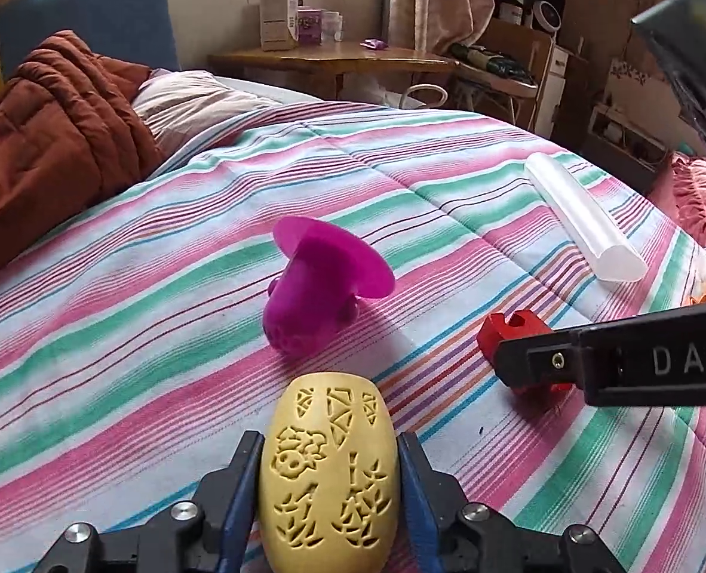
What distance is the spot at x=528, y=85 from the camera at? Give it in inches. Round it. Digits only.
50
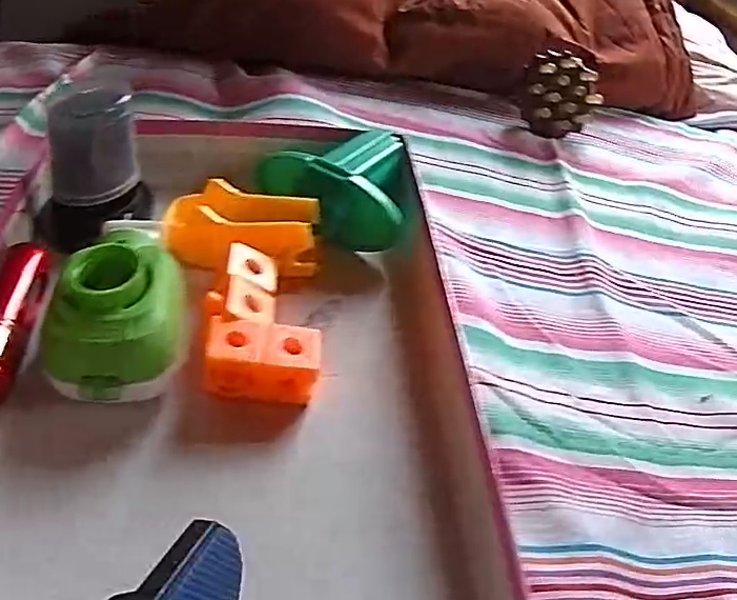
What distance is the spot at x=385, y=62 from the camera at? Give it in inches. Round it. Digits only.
17
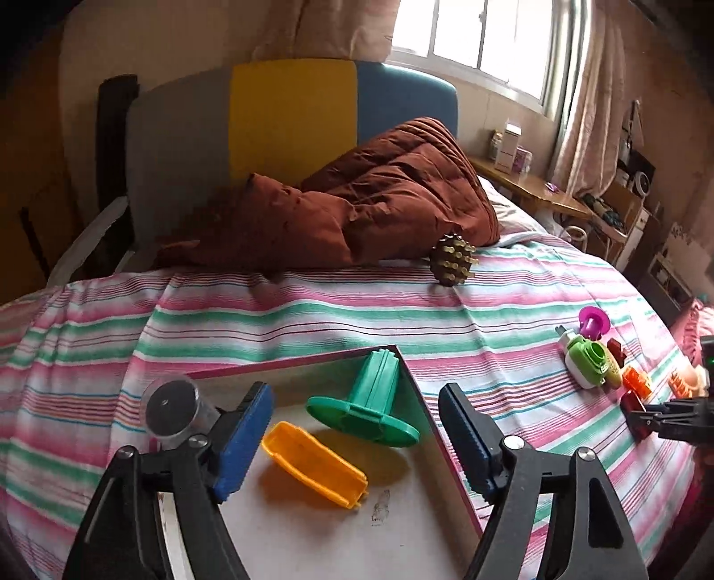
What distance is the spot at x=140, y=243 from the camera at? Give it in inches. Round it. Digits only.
27
